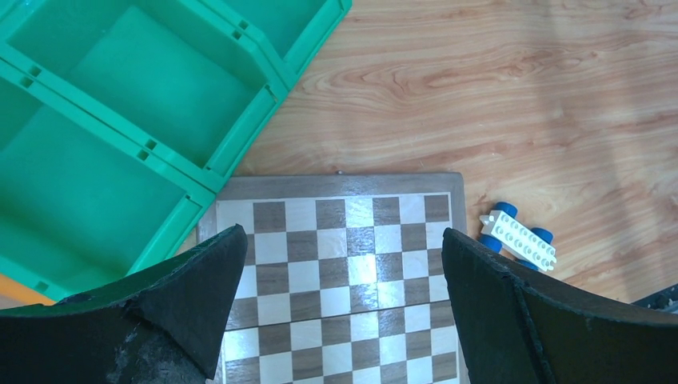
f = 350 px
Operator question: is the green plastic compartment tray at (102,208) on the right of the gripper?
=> no
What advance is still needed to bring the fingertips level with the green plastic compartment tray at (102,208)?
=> Roughly 10.8 centimetres.
